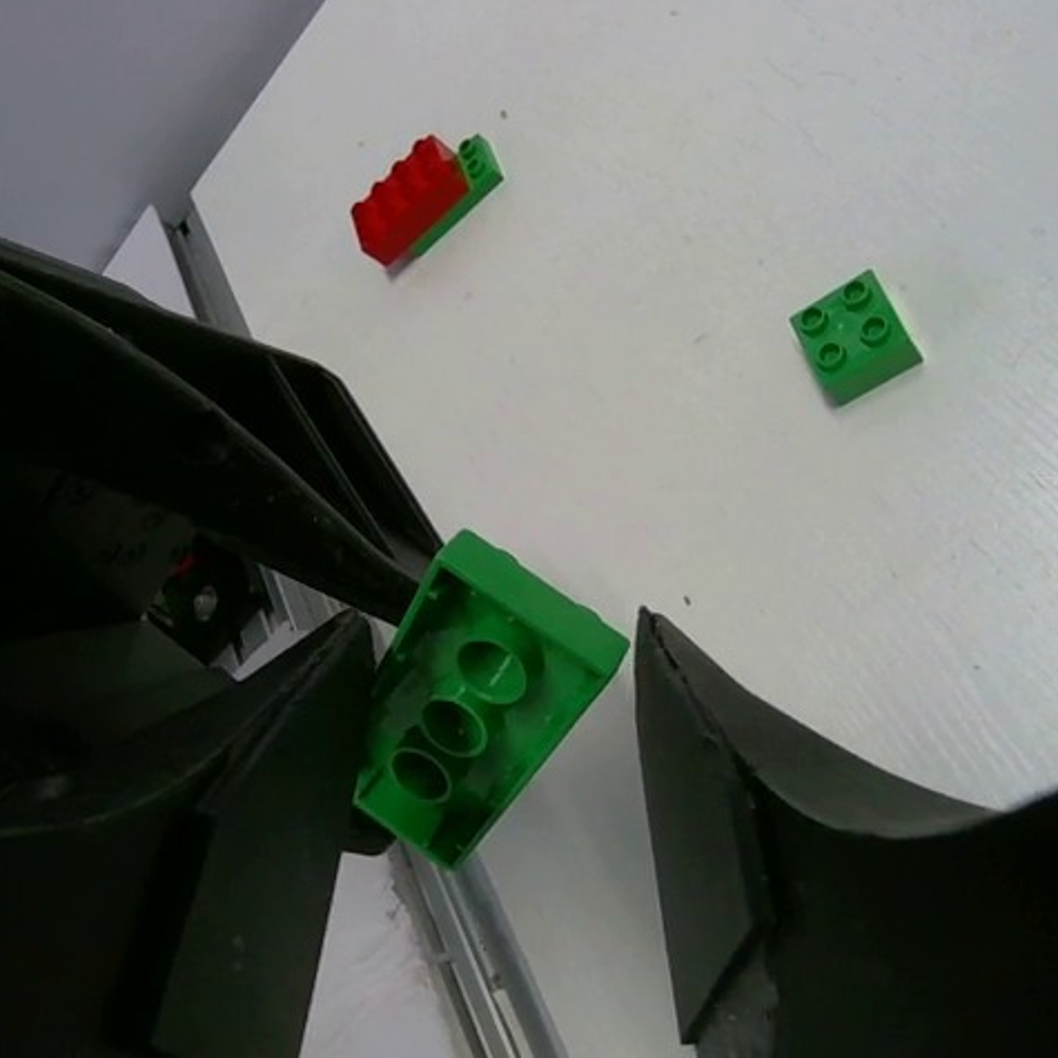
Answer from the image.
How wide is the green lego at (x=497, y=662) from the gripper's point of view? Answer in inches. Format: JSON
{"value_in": 1.3}
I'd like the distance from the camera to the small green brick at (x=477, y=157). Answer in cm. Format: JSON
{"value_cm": 44.9}
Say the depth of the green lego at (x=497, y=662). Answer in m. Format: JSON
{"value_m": 0.143}
